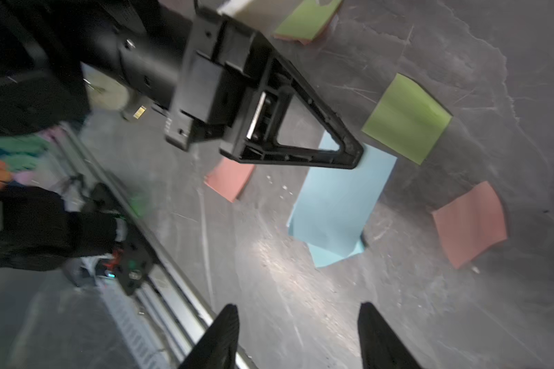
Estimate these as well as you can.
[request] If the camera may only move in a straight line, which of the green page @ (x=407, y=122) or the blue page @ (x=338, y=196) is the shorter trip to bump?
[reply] the blue page
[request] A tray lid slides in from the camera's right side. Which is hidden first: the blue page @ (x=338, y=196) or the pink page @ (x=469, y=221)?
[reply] the pink page
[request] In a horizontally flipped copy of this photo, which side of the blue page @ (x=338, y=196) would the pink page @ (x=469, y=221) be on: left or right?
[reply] left
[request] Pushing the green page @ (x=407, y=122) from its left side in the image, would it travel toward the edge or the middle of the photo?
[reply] the edge
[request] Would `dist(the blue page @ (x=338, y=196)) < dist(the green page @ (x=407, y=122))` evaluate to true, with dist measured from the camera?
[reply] yes
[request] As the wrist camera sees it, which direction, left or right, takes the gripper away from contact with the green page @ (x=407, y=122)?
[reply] left
